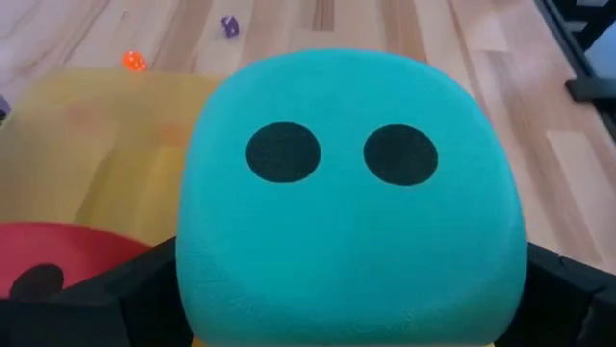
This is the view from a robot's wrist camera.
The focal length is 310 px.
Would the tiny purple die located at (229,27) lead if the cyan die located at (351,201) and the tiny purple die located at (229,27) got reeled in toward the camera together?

no

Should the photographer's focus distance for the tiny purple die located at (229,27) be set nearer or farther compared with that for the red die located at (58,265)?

farther

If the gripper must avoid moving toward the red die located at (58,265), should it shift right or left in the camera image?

right

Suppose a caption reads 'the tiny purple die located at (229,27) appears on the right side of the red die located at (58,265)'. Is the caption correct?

yes

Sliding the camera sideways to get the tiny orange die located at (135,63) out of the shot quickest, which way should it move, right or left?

right

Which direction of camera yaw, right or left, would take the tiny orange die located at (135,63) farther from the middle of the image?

right

